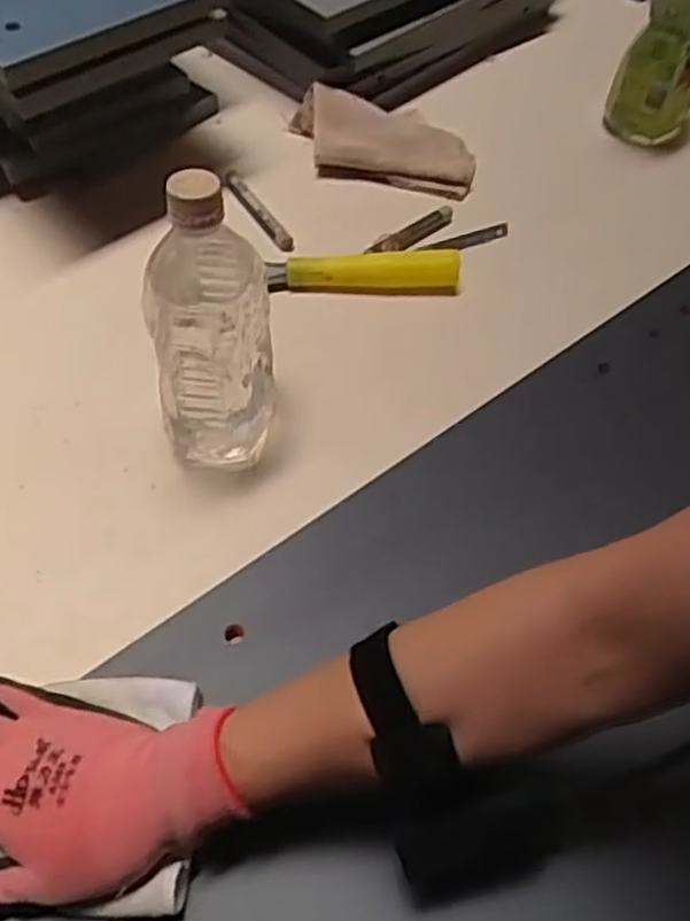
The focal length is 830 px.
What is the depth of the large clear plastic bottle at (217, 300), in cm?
51.7
